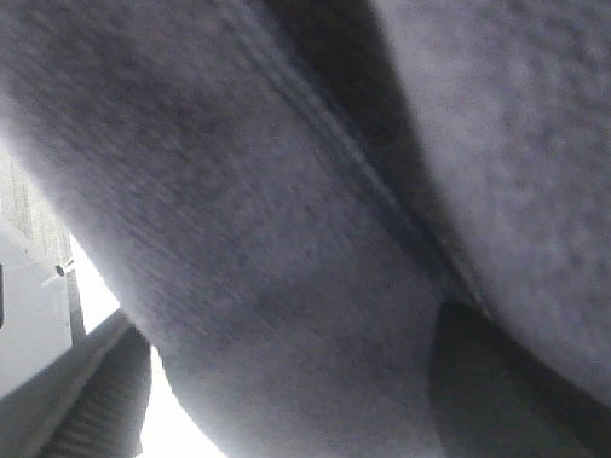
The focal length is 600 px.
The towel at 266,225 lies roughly 3.0 cm from the fingertips.
